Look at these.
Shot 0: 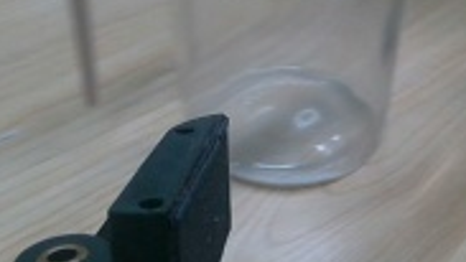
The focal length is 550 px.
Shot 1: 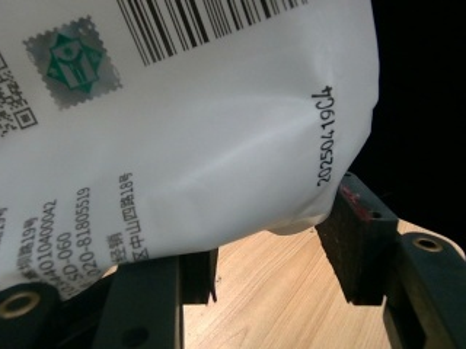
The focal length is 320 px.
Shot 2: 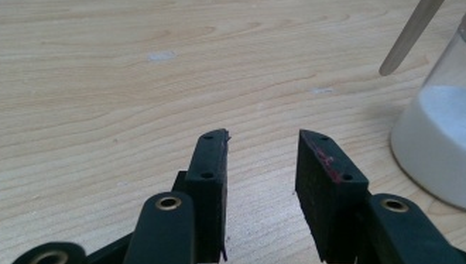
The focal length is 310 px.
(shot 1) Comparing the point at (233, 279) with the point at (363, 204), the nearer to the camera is the point at (363, 204).
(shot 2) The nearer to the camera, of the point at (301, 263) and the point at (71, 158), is the point at (301, 263).
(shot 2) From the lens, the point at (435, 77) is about 165 mm away.
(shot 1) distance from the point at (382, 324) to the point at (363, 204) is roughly 205 mm
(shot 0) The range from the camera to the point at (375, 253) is 170 mm.
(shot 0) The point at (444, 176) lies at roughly 194 mm from the camera.
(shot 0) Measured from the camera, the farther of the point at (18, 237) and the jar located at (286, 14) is the point at (18, 237).
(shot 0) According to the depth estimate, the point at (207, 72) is 179 mm from the camera.
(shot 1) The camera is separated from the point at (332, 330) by 226 mm.
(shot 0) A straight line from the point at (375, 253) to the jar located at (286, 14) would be 79 mm long.
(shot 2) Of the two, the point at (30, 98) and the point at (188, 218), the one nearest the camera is the point at (188, 218).
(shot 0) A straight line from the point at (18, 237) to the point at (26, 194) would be 19 mm long.
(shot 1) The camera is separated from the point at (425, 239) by 72 mm.
